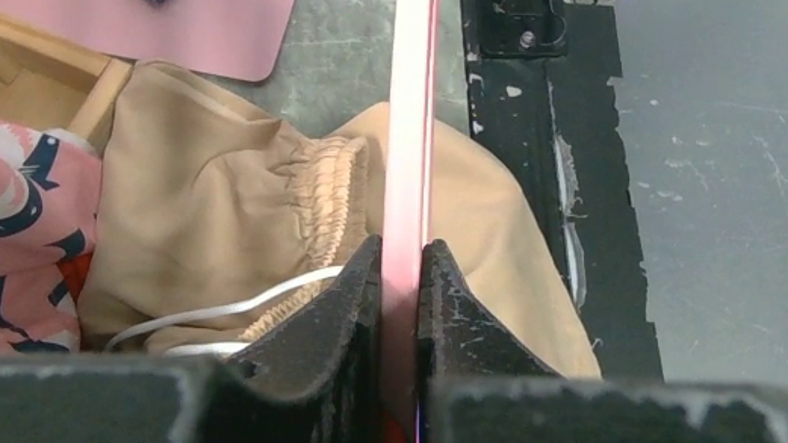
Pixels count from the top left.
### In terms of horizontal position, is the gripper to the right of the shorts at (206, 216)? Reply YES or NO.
YES.

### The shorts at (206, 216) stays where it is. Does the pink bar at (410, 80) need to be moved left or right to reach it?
Left.

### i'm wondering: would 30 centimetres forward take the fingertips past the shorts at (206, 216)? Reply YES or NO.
YES.

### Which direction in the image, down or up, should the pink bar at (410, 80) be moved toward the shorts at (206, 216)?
Down.

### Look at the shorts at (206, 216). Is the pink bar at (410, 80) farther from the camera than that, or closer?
Closer.

